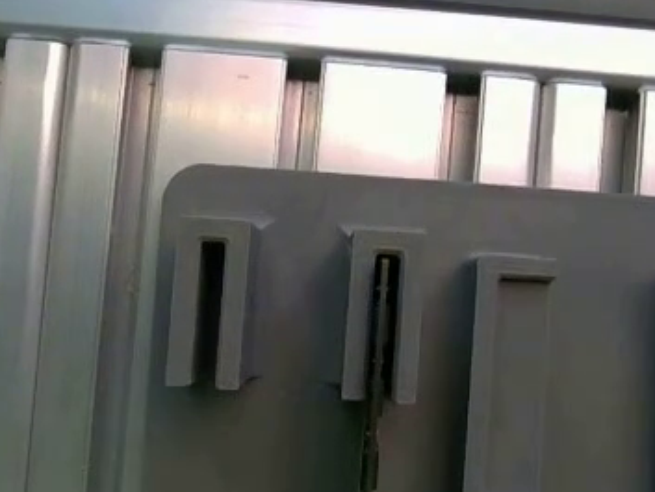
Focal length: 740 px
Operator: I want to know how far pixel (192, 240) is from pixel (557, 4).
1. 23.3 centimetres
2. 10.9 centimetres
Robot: 2. 10.9 centimetres
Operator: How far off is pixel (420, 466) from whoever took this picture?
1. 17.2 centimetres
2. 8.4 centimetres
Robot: 1. 17.2 centimetres
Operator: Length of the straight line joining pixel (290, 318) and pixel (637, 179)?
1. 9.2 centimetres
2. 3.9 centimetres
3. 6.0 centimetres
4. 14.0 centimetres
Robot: 1. 9.2 centimetres
